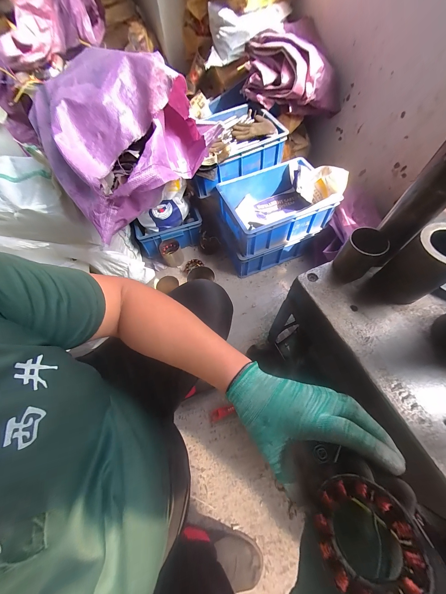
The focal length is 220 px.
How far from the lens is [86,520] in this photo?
21.1cm

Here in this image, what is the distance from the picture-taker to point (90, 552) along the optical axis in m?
0.201

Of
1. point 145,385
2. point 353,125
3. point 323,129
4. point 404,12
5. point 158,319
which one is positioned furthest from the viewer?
point 323,129

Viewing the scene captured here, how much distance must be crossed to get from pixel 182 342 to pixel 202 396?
547 millimetres

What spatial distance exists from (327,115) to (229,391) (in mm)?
1315

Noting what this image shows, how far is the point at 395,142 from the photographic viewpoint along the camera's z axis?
2.861ft

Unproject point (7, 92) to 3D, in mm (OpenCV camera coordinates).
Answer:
(-854, -813, 874)

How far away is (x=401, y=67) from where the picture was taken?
755mm

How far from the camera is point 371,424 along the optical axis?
225 mm

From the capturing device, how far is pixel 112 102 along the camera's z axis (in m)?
0.522

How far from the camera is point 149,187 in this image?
1.521 feet

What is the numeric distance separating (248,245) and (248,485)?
0.782 metres

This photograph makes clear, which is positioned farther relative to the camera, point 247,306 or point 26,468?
point 247,306

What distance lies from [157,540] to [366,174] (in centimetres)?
136.3

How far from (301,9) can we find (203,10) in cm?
50.6

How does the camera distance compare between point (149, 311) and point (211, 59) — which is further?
point (211, 59)

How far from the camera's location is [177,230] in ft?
3.235

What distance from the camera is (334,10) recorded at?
0.839 m

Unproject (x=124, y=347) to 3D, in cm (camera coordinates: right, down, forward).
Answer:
(-19.9, 10.2, 44.7)

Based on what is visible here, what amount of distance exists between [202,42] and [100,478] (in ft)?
5.830

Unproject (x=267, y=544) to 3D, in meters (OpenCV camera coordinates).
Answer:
(0.123, 0.690, 0.614)

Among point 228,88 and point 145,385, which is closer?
point 145,385

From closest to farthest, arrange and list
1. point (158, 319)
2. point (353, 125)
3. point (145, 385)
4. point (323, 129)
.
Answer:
point (158, 319)
point (145, 385)
point (353, 125)
point (323, 129)
